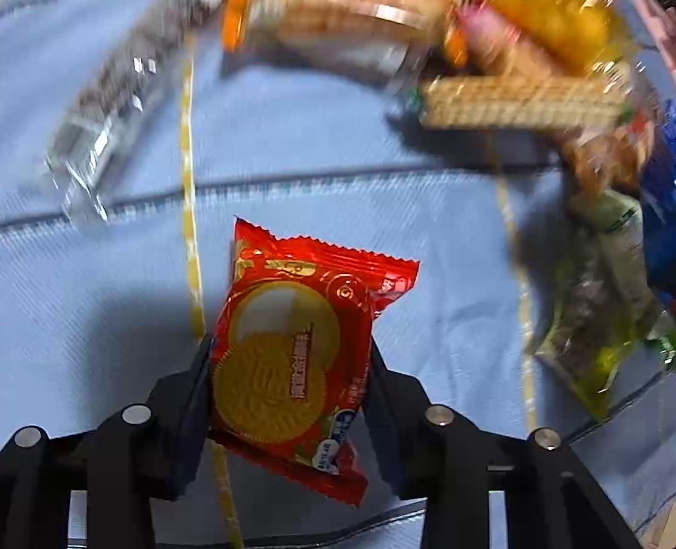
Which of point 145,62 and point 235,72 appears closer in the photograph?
point 145,62

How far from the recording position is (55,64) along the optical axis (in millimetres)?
141

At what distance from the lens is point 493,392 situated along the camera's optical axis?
17.3cm

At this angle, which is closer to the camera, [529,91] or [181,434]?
[181,434]

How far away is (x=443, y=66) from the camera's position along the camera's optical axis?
0.18 metres

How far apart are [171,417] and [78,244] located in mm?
110

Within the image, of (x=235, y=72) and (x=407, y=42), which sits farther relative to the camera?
(x=235, y=72)

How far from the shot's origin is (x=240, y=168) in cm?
16.0

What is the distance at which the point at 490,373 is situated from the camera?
17.4 cm

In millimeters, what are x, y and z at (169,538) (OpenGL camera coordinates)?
(-73, -126, -131)

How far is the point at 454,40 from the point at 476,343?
0.461ft

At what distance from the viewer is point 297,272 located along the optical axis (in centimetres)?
11.4

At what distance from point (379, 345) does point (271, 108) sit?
0.398ft

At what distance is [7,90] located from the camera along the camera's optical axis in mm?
132

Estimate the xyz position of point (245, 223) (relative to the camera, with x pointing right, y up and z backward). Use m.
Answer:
(-0.033, 0.018, -0.132)

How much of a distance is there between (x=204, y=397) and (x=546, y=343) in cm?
17.3

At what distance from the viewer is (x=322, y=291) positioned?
0.11 metres

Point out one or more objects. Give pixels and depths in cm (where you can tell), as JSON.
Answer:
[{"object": "red cookie packet", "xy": [292, 333], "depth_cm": 10.9}, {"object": "long clear-wrapped bar", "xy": [134, 95]}, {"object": "blue tablecloth", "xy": [48, 308], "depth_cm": 13.2}]
